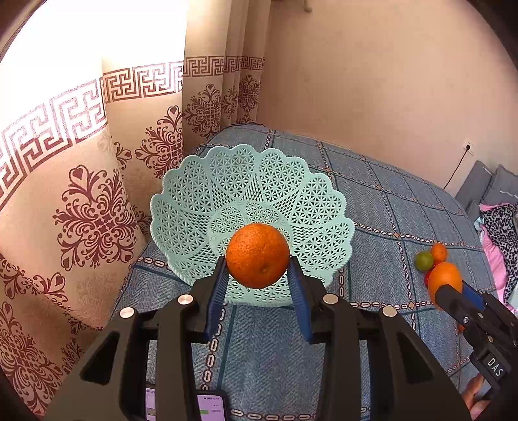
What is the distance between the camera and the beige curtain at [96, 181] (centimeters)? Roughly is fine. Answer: 14 centimeters.
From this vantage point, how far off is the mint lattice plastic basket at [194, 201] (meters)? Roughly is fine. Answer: 0.24 meters.
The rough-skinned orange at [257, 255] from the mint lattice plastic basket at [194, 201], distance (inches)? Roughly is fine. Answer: 7 inches.
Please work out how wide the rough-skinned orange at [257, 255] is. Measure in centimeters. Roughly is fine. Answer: 4 centimeters.
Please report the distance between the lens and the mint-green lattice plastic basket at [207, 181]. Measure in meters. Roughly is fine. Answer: 0.26 meters.
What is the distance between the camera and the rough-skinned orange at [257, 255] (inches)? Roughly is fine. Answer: 4 inches.
